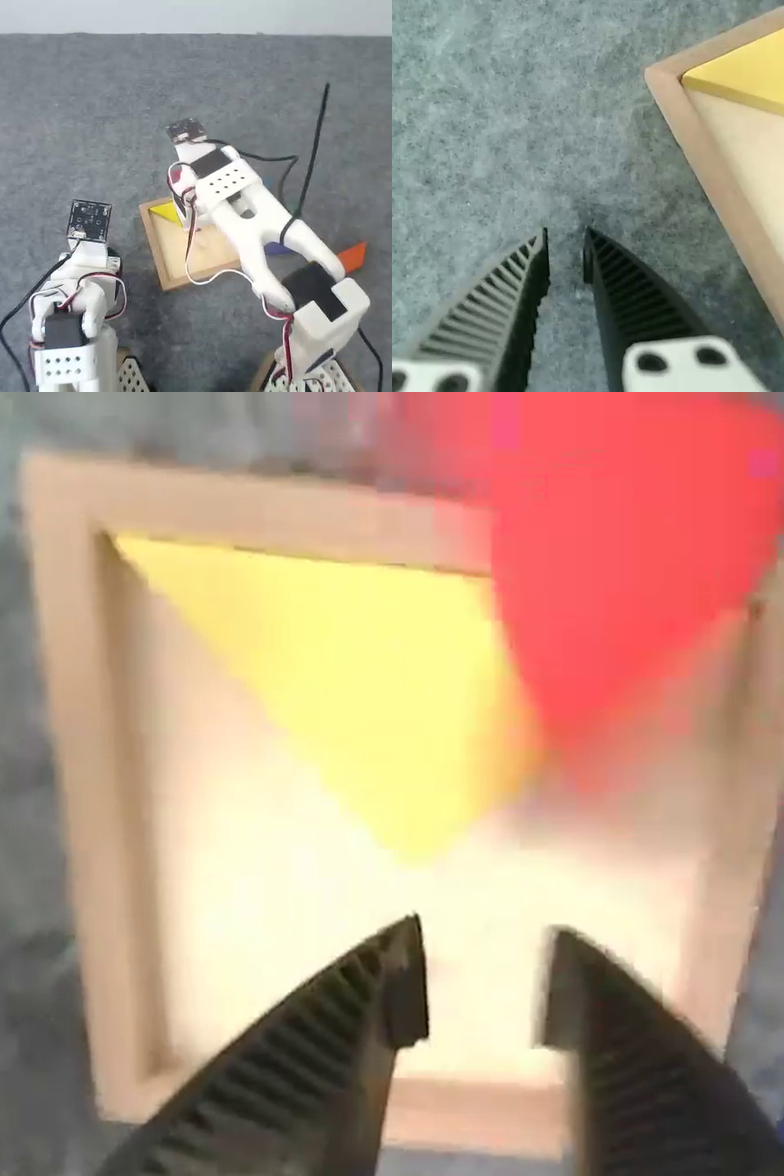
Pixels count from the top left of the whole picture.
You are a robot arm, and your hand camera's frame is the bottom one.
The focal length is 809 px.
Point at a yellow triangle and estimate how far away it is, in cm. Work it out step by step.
Position in the image: (350, 679)
Edge pixels: (266, 708), (423, 568)
Apparent span = √((423 - 266)² + (708 - 568)²) = 210 px
Actual span ≈ 3.3 cm
Depth = focal length · actual span / apparent span = 809 · 3.3 / 210 = 12.7 cm
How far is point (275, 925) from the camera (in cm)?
15.0
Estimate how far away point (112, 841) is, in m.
0.144
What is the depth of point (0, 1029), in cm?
16.7
